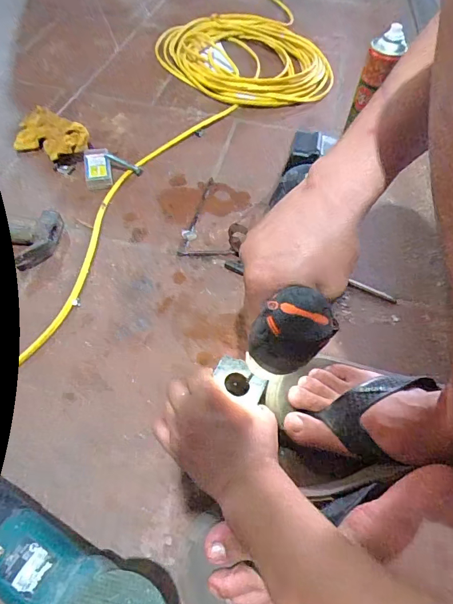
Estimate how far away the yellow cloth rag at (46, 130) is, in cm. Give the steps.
Opposite edges: (19, 125), (87, 148)
True span ≈ 13.6 cm
Span in the image = √((87 − 19)² + (148 − 125)²) = 72 px
Focal length ≈ 400 px
Depth = focal length × true span ÷ span in the image = 400 × 13.6 ÷ 72 = 75.6 cm
